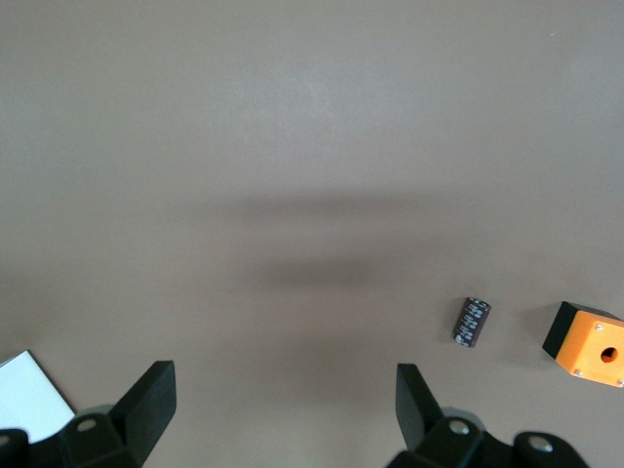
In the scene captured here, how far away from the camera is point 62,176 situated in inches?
18.99

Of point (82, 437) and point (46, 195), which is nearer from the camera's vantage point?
point (82, 437)

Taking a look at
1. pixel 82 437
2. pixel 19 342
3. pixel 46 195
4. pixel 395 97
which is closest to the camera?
pixel 82 437

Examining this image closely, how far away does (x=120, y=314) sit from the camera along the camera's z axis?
1.729 feet

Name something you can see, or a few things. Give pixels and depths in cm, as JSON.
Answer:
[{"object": "small black cylinder", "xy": [471, 321], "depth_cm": 49.8}]

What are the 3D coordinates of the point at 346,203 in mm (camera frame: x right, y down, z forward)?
(41, -41, 487)

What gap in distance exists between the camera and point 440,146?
1.538 feet

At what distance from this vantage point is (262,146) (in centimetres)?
47.1

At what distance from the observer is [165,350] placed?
1.770 feet

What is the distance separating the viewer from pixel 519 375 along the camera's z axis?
1.784 ft

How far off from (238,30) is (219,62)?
0.042 metres

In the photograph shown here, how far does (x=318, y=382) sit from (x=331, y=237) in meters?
0.219

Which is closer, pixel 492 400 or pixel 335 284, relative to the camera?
pixel 335 284

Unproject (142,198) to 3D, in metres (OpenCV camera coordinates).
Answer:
(-0.223, -0.048, 0.488)

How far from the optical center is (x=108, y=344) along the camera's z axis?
538mm

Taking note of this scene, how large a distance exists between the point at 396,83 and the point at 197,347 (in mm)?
443

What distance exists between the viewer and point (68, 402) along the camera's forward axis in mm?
561

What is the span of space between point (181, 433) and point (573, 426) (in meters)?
0.594
